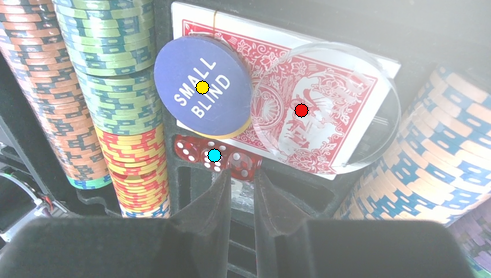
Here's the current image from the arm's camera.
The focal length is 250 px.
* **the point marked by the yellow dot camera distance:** 0.11 m
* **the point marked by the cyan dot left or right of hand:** Left
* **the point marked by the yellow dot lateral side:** Left
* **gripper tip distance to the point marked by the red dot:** 0.06 m
